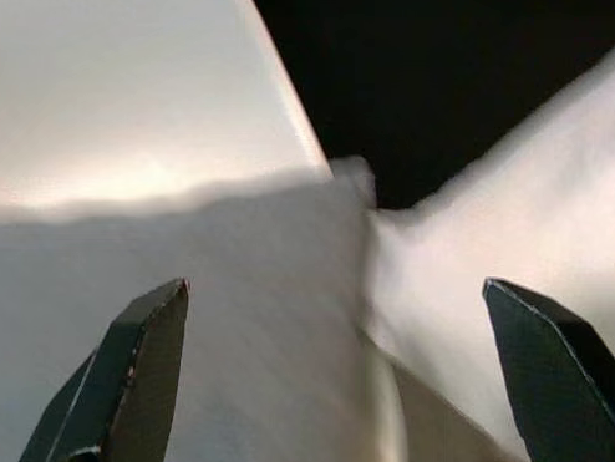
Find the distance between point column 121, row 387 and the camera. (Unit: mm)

It's roughly 75 millimeters from the lens.

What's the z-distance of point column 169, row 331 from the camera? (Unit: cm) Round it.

10 centimeters from the camera.

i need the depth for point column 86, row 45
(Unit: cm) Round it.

It's 36 centimeters away.

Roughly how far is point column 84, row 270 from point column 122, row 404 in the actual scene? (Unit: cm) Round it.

That's roughly 22 centimeters.

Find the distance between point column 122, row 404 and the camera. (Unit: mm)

Roughly 73 millimeters from the viewpoint.

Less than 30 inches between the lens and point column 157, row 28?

Yes.

